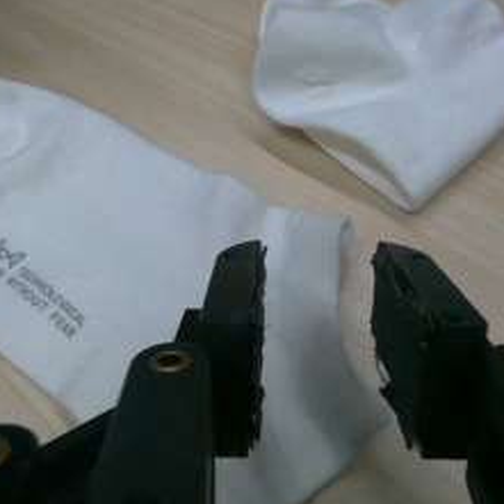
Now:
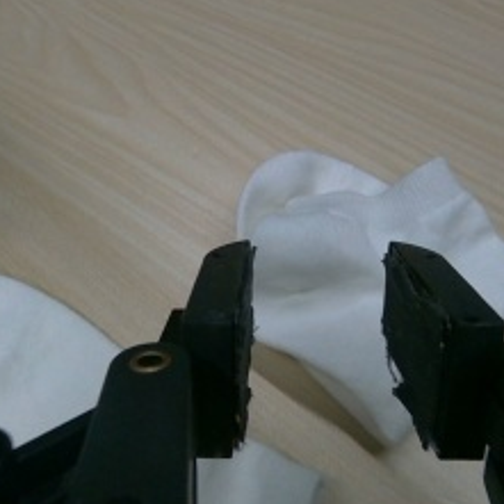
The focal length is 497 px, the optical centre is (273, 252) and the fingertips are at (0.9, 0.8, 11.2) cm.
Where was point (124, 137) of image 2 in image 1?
out of view
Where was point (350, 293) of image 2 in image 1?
[370, 84]
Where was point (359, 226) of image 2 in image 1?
[376, 24]
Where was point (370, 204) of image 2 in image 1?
[386, 10]
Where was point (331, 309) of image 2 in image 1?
[353, 97]
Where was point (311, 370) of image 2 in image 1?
[334, 153]
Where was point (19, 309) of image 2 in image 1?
[58, 112]
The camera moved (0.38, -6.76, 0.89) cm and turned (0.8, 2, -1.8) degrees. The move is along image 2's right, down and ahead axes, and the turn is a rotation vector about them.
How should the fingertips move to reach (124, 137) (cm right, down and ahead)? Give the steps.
Same point in image 1: out of view, so can't triangulate
Estimated depth ≈ 21.5 cm
Right of the camera = (x − centre x) × depth / focal length = (124 − 273) × 21.5 / 497 = -6.4 cm
Down from the camera = (y − centre y) × depth / focal length = (137 − 252) × 21.5 / 497 = -5.0 cm
From the fingertips = (right, down, depth) − fingertips = (-6.4, -5.0, 21.5) − (0.9, 0.8, 11.2) = (-7.3, -5.8, 10.3) cm
Would the fingertips close on that exact spot? no
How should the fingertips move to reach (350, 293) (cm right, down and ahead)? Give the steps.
Same point in image 1: (370, 84)
Lens distortion: small
With the camera's turn undone = (370, 84) rotated by (-0.8, -2, 1.8) degrees = (357, 96)
Disparity in y = 96 − 293 = -197 px
Pixels from centre = 96 − 252 = -156 px
Depth = (focal length × move down − pixels from centre × move ahead) / disparity = (497 × (-6.76) − (-156) × 0.89) / (-197) = (-3359.72 − (-138.84)) / (-197) = -3220.88 / (-197) = 16.3 cm
Right of the camera = (x − centre x) × depth / focal length = (350 − 273) × 16.3 / 497 = 2.5 cm
Down from the camera = (y − centre y) × depth / focal length = (293 − 252) × 16.3 / 497 = 1.3 cm
From the fingertips = (right, down, depth) − fingertips = (2.5, 1.3, 16.3) − (0.9, 0.8, 11.2) = (1.6, 0.5, 5.1) cm
Would the fingertips close on that exact spot? no
